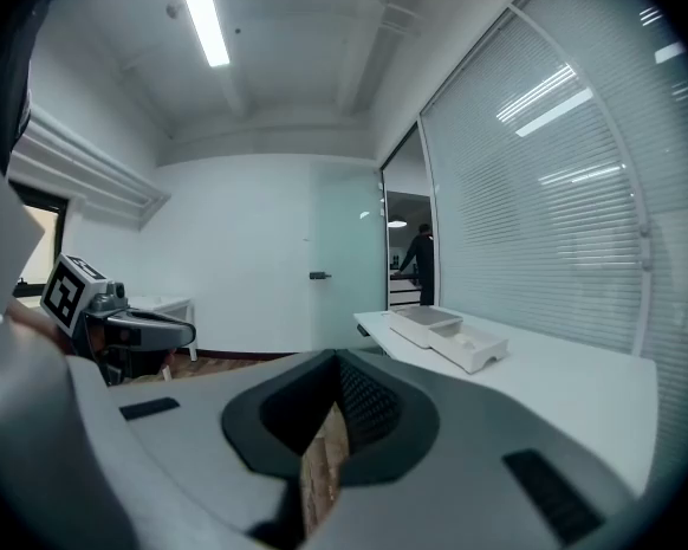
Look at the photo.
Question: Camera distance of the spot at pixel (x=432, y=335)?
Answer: 0.55 m

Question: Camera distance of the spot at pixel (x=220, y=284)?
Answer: 1.73 m

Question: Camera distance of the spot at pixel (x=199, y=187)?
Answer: 1.62 m

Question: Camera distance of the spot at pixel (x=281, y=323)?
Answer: 1.87 m

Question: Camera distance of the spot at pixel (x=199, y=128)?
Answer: 1.60 m

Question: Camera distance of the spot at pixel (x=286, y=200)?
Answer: 1.82 m

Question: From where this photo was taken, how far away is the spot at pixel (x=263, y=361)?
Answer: 1.86 m

